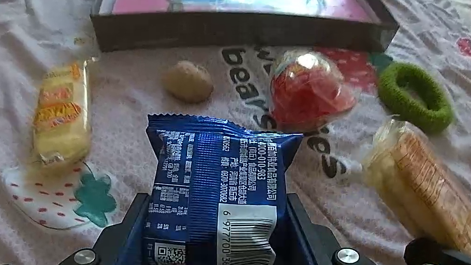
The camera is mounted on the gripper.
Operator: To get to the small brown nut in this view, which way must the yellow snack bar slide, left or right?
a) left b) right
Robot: b
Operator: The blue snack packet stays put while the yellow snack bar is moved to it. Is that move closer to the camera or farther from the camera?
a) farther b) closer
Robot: b
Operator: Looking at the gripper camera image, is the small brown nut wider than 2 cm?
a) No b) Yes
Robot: b
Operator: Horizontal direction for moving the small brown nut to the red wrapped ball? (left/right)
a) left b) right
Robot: b
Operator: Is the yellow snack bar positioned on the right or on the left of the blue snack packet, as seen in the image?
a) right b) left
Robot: b
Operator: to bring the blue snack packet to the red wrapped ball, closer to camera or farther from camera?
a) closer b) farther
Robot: b
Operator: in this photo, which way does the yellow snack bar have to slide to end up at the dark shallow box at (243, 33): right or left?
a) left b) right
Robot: b
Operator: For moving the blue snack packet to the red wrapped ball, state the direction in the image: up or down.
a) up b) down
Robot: a
